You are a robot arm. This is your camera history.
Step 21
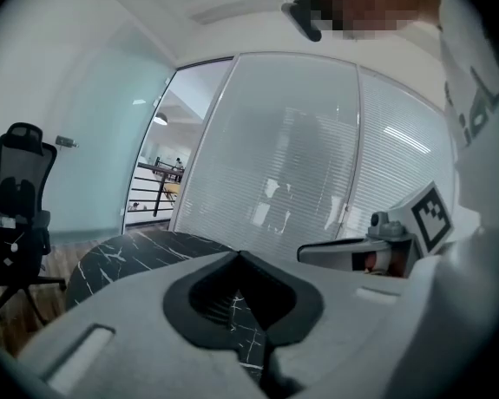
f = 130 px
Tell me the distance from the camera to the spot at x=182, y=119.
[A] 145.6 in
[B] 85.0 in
B
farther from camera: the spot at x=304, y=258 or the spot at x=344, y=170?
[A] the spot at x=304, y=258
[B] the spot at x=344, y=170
B
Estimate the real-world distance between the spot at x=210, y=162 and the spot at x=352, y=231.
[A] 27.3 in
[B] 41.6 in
B
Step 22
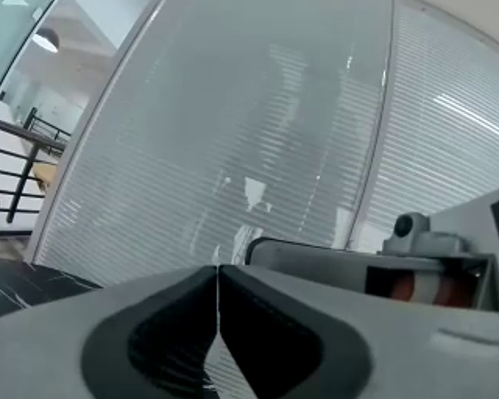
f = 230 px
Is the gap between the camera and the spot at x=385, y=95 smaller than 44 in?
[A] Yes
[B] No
A
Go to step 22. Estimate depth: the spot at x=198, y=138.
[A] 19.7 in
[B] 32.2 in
B
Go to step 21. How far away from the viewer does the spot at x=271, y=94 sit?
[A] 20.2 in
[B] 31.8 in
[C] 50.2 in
B
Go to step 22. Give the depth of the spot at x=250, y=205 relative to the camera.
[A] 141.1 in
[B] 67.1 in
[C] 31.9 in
C
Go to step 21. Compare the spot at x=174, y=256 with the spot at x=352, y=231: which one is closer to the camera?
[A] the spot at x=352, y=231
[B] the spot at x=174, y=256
B
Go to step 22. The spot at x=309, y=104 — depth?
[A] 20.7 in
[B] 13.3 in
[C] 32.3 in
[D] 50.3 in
C
